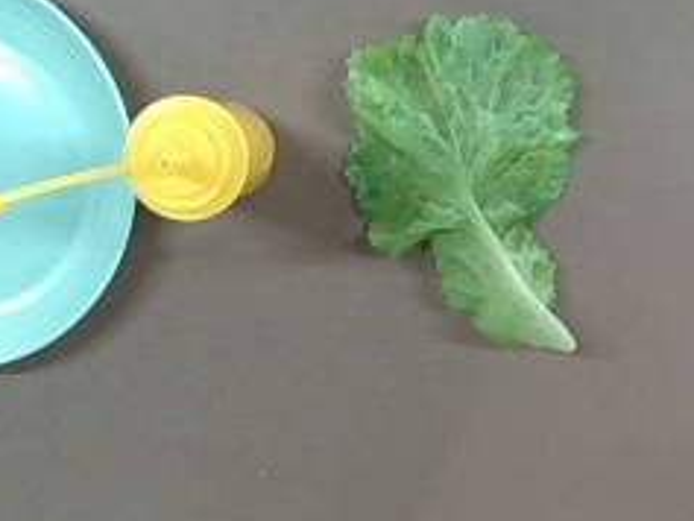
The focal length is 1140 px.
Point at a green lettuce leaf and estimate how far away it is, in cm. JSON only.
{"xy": [464, 141], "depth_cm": 54.5}
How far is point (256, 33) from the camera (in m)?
0.557
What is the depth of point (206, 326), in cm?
58.5
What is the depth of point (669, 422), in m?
0.588
